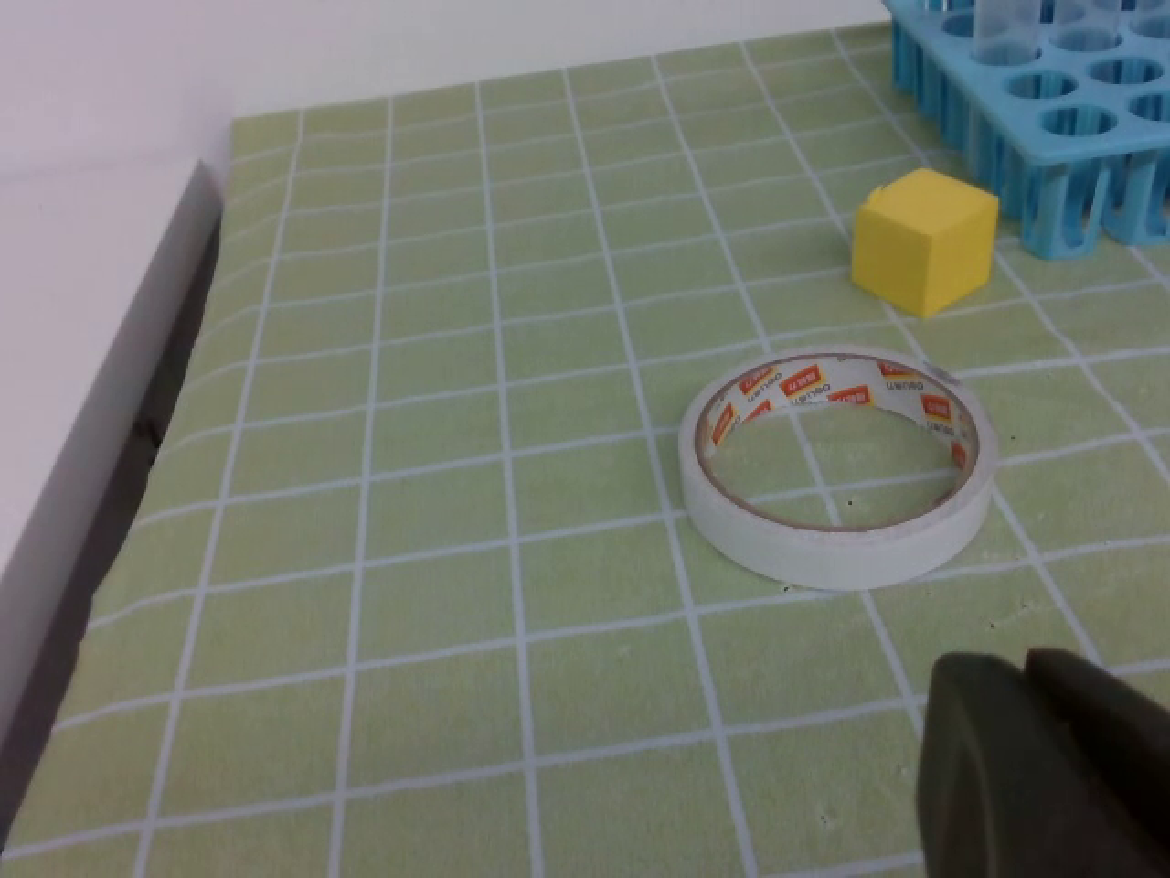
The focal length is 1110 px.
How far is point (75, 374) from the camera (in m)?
0.49
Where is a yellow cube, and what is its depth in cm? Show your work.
Pixel: (927, 240)
Endpoints: (913, 314), (933, 171)
Size in pixels = √((933 - 913)² + (314 - 171)²) = 144 px
Real size ≈ 5.6 cm
Distance from the camera = focal length · real size / size in pixels = 1110 · 5.6 / 144 = 43.2 cm
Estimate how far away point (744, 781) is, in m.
0.28
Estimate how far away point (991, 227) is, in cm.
41.9
